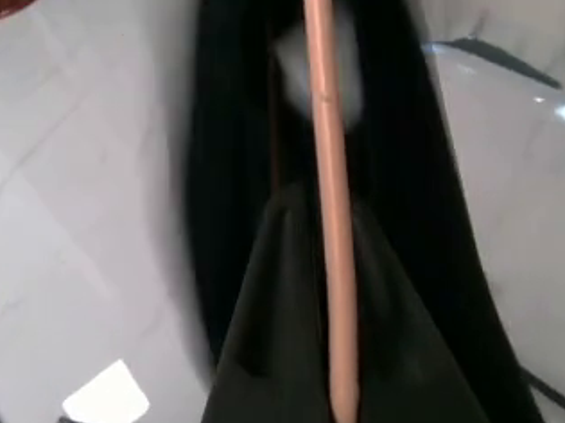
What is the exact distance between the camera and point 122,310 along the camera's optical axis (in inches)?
56.90

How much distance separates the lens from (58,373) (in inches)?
53.73

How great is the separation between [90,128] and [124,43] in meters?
0.48

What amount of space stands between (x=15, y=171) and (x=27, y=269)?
0.47m

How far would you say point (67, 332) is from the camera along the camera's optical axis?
1441 millimetres

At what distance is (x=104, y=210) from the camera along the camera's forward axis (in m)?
1.70

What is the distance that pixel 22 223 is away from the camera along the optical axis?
175.1cm

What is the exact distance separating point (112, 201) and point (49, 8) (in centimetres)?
145.5

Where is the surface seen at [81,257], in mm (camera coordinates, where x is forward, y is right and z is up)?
(1602, -559, -127)

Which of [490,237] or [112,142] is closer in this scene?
[490,237]

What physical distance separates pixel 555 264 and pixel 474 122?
1.580 feet

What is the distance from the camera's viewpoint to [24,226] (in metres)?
1.74

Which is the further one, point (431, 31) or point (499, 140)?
point (431, 31)

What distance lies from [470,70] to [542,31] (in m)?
0.24

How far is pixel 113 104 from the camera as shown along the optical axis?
79.95 inches

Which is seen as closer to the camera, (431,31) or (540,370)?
(540,370)

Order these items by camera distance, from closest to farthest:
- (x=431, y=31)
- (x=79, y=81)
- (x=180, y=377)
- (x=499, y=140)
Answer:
1. (x=180, y=377)
2. (x=499, y=140)
3. (x=431, y=31)
4. (x=79, y=81)

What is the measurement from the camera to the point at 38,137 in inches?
79.61

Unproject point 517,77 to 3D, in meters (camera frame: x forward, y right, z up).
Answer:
(1.632, 0.649, 0.370)

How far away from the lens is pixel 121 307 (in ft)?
4.78

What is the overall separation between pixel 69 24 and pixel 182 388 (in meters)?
1.88

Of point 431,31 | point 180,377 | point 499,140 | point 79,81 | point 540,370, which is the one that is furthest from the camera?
point 79,81

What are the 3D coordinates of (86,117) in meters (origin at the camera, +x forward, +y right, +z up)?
(2.023, -0.687, 0.330)
